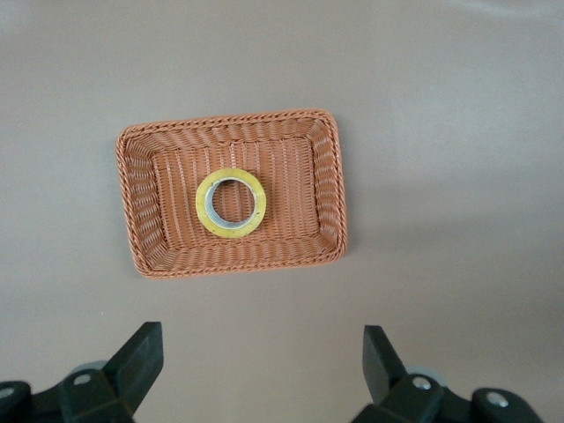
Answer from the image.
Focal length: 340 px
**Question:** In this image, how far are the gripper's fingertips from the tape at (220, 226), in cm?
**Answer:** Around 39.4 cm to the tape at (220, 226).

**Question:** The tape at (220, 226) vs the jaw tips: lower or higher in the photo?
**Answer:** In the photo, the tape at (220, 226) appears higher than the jaw tips.

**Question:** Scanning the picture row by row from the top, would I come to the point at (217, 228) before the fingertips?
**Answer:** Yes.

